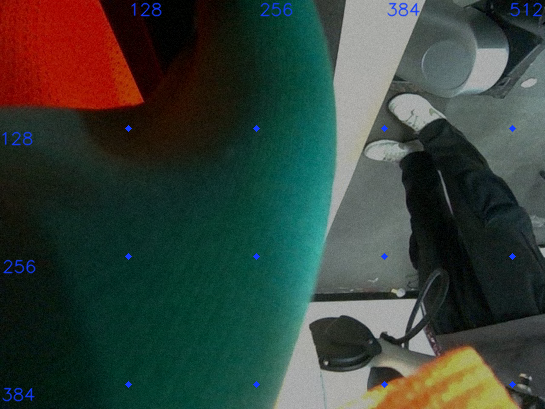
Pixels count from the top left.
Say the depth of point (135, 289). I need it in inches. roughly 1.9 in
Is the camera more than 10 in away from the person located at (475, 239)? yes
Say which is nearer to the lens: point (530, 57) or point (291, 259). point (291, 259)
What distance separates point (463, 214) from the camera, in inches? roughly 36.1 in
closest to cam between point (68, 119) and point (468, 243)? point (68, 119)
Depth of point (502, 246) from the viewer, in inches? roughly 32.1 in
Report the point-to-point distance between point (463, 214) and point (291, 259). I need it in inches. roughly 39.6 in
